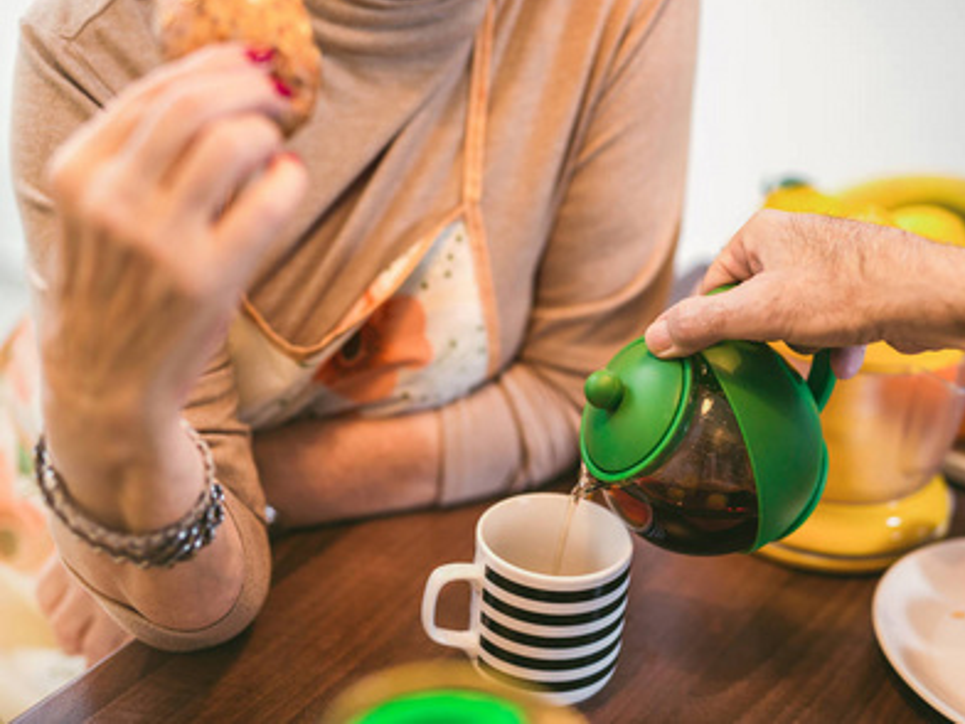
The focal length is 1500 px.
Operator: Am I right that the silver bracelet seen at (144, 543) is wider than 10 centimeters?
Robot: No.
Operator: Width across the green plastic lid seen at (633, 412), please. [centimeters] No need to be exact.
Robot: Around 6 centimeters across.
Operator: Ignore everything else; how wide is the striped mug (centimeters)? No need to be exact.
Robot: 10 centimeters wide.
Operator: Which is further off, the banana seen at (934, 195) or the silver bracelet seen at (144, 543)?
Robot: The banana is the farther one.
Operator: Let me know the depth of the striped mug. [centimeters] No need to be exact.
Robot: About 72 centimeters from the camera.
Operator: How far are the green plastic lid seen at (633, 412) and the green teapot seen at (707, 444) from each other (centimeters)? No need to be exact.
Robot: It's about 4 centimeters.
